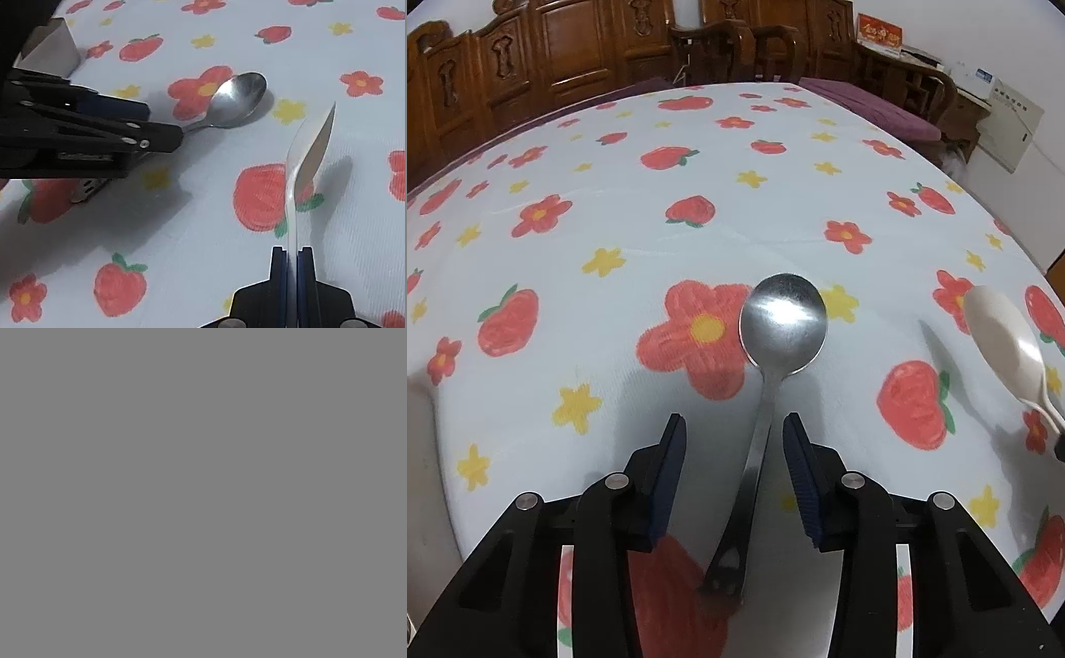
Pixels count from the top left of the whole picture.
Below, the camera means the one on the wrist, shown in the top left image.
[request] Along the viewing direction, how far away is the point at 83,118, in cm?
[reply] 17.4 cm
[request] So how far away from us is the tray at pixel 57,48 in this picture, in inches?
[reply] 13.4 in
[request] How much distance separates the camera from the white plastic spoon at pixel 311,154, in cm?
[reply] 14.4 cm
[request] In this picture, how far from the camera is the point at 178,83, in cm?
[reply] 30.0 cm
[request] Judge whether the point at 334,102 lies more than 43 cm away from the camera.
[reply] no
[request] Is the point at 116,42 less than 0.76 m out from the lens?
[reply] yes
